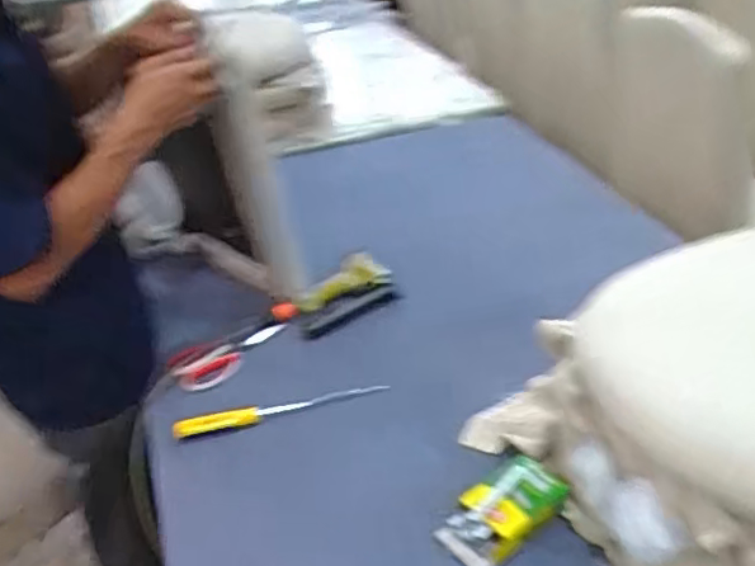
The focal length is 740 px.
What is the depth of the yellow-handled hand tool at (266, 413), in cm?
107.0
